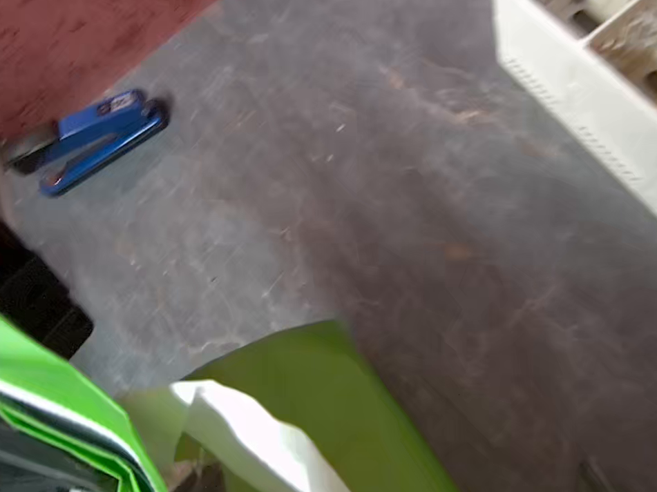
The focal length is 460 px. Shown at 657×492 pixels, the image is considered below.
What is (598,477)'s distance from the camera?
7.6cm

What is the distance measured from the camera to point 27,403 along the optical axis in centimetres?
14.8

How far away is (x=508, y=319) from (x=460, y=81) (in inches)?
7.70

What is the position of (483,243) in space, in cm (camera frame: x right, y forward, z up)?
(12.0, 34.3, 0.2)

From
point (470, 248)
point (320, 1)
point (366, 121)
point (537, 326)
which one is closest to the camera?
point (537, 326)

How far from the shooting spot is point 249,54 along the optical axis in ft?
1.620

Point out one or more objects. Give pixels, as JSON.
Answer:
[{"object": "white strap", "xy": [296, 455]}]

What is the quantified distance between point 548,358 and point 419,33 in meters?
0.289

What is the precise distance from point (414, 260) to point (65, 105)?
1.634ft

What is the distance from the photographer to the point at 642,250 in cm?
29.7

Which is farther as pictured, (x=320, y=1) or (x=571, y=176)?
(x=320, y=1)

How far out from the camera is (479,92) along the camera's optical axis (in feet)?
1.242

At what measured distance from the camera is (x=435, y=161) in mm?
378

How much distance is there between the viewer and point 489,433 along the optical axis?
0.308 m

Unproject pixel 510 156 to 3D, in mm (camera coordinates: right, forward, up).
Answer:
(147, 353, 67)

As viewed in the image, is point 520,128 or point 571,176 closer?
point 571,176

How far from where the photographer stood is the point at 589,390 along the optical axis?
290 millimetres

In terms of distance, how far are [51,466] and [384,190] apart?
28.8 centimetres
